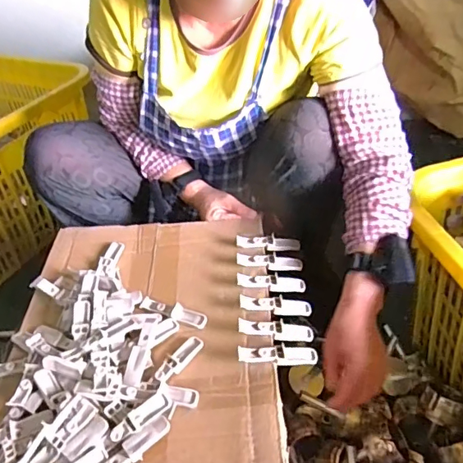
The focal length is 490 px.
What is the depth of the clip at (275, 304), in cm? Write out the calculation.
Endpoints: (239, 303), (311, 309)
Real span ≈ 10.2 cm
Apparent span = √((311 − 239)² + (309 − 303)²) = 72 px
Distance = focal length × real span / apparent span = 490 × 10.2 / 72 = 69.4 cm
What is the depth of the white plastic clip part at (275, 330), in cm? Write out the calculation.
Endpoints: (238, 328), (314, 333)
Real span ≈ 10.2 cm
Apparent span = √((314 − 238)² + (333 − 328)²) = 76 px
Distance = focal length × real span / apparent span = 490 × 10.2 / 76 = 65.8 cm
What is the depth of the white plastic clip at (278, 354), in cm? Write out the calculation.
Endpoints: (237, 355), (317, 355)
Real span ≈ 10.2 cm
Apparent span = 317 − 237 = 80 px
Distance = focal length × real span / apparent span = 490 × 10.2 / 80 = 62.5 cm
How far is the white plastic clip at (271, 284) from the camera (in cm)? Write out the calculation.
Endpoints: (237, 282), (305, 284)
Real span ≈ 10.1 cm
Apparent span = √((305 − 237)² + (284 − 282)²) = 68 px
Distance = focal length × real span / apparent span = 490 × 10.1 / 68 = 72.8 cm
